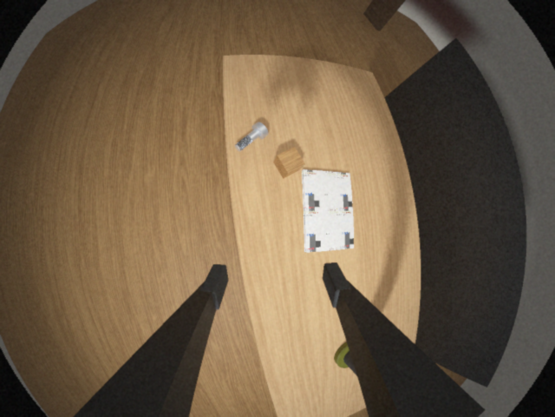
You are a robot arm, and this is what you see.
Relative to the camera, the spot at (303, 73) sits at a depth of 46.3 cm.
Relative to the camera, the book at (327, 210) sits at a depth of 41.6 cm.
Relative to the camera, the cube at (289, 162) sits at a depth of 37.4 cm.
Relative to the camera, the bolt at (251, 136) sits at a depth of 38.0 cm.
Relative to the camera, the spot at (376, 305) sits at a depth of 43.1 cm.
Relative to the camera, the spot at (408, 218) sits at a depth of 48.2 cm.
